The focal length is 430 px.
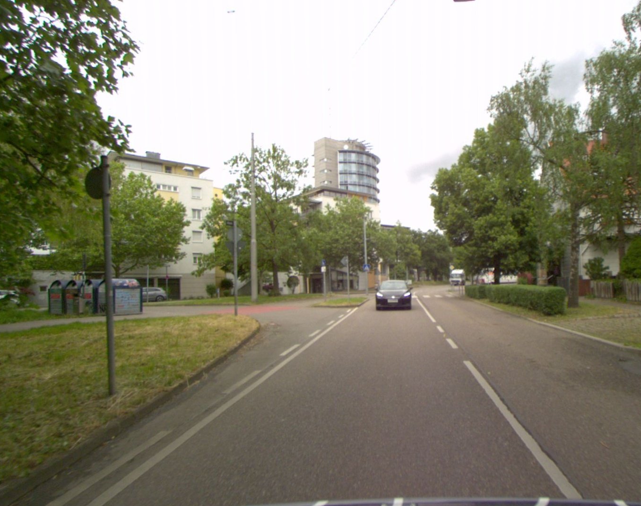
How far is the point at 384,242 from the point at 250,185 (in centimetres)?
2768

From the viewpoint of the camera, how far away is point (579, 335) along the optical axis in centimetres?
1036

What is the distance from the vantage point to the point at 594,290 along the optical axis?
21.4 meters

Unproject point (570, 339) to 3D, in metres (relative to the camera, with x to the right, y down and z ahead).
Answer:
(6.60, 2.26, 10.18)

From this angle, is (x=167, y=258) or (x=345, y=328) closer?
(x=345, y=328)

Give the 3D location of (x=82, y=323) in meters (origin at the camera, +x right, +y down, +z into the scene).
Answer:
(-8.56, 2.72, 17.85)

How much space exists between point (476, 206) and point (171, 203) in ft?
100

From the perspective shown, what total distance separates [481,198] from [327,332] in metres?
18.2

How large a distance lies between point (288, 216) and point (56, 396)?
2610cm

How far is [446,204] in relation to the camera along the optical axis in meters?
29.1

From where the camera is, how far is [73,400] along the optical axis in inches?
251

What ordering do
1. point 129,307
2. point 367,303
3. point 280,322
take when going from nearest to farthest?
1. point 280,322
2. point 129,307
3. point 367,303

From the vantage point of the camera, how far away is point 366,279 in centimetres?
7415

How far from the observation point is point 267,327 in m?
16.1

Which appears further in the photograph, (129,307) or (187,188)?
(187,188)

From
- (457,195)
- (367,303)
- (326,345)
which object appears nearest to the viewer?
(326,345)

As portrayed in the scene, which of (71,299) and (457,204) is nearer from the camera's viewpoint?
(71,299)

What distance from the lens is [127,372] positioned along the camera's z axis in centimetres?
788

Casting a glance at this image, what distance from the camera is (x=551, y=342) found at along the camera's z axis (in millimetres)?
9790

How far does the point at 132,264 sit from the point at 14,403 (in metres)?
49.1

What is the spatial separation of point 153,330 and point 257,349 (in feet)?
16.7

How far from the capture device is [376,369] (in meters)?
7.74

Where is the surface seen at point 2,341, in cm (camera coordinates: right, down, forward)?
(-809, 240, 1293)
